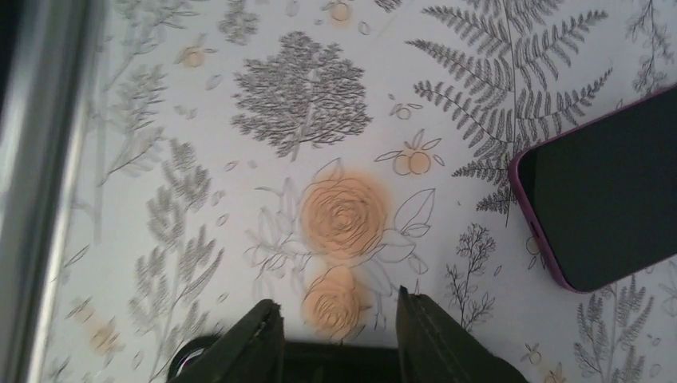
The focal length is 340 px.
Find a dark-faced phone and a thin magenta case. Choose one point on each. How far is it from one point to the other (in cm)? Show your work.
Dark-faced phone: at (615, 199), depth ≈ 15.7 cm
Thin magenta case: at (518, 169), depth ≈ 15.6 cm
Difference in the image plane ≈ 4.7 cm
Depth difference = 15.7 - 15.6 = 0.1 cm
Straight-line distance = √(difference in the image plane² + depth difference²) = √(4.7² + 0.1²) = 4.7 cm
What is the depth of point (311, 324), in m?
0.153
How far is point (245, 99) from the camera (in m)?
0.158
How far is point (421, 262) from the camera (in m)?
0.158
